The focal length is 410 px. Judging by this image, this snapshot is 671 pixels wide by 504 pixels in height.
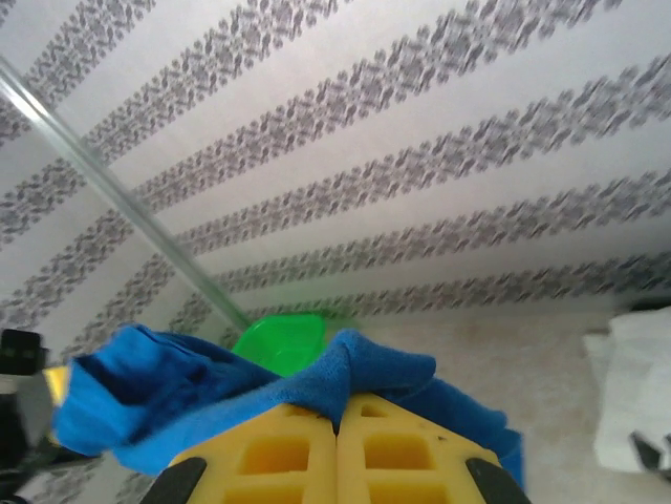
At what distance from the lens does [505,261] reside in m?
0.664

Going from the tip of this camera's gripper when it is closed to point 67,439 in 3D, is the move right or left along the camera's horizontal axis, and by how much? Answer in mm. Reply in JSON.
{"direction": "left", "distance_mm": 191}

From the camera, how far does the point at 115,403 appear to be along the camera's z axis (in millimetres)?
274

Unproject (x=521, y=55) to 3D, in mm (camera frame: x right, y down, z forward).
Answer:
(207, -224, 456)

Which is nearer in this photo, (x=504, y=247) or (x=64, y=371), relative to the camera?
(x=64, y=371)

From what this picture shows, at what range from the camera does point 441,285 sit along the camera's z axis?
0.754m

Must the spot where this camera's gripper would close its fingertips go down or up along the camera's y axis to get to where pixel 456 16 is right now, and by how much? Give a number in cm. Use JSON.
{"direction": "up", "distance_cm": 30.1}

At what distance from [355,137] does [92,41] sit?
1.491ft

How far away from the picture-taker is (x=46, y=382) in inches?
12.48

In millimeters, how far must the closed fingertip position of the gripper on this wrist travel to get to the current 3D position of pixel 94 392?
257

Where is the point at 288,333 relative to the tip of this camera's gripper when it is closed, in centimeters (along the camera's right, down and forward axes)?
(-11.3, 14.8, 89.5)

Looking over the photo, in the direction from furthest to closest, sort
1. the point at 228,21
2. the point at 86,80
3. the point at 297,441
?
the point at 86,80 → the point at 228,21 → the point at 297,441

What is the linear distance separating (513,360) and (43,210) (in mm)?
901

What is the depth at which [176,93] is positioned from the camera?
0.671 m

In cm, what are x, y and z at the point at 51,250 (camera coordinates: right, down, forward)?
(-54.8, -1.2, 78.9)

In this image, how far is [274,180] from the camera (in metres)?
0.727

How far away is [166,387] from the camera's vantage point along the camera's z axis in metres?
0.291

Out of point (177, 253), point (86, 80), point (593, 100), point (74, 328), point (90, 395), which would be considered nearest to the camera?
point (90, 395)

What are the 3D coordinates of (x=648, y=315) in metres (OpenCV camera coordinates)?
(0.401, 0.076, 0.523)

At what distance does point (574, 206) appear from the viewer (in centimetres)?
55.6

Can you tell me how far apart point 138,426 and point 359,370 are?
0.247m

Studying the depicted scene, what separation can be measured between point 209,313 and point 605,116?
0.908 metres

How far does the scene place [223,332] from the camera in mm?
1072

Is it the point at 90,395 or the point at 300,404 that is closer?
the point at 300,404

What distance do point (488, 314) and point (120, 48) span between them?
0.769 metres

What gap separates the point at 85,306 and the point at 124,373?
0.638 metres

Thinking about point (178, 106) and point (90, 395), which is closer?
point (90, 395)
